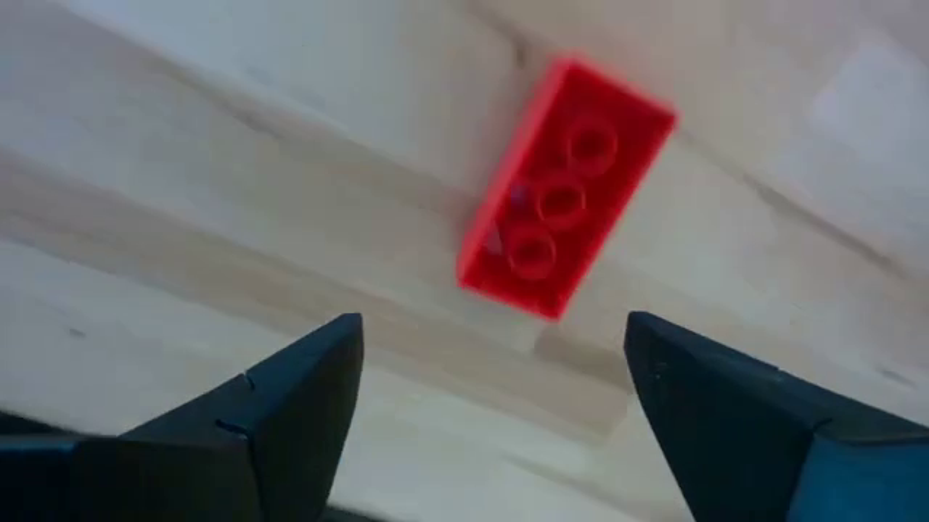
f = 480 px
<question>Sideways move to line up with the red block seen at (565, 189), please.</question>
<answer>1.6cm right</answer>
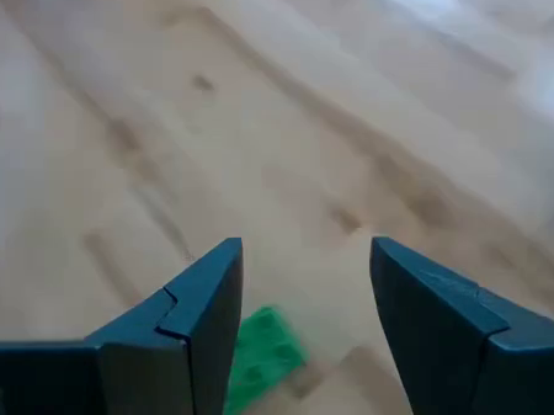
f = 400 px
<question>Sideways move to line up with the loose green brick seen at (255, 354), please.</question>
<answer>2.2cm left</answer>
